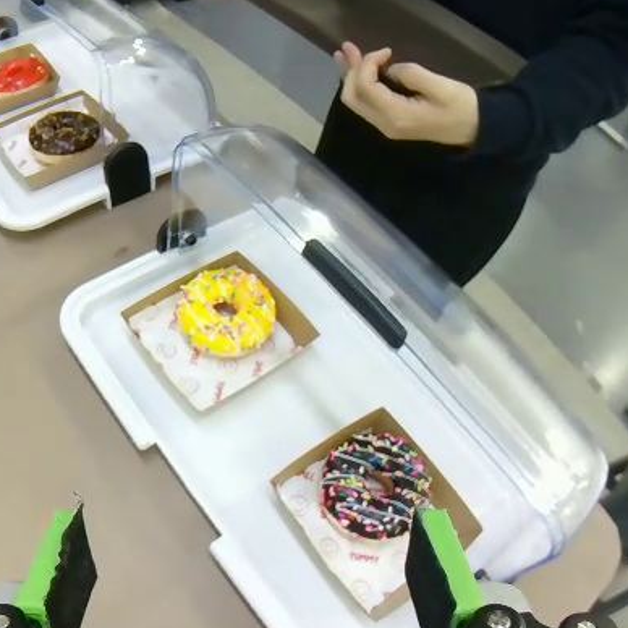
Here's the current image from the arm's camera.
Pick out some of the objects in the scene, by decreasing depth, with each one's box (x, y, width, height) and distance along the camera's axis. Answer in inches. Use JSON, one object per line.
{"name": "chocolate donut", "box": [29, 110, 73, 50], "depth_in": 26.9}
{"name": "yellow frosted donut", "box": [176, 267, 101, 91], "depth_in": 22.3}
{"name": "brown cardboard tray", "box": [121, 251, 198, 160], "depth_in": 22.1}
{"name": "chocolate donut", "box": [320, 432, 111, 109], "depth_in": 19.0}
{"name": "clear plastic lid", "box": [159, 128, 448, 427], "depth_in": 14.3}

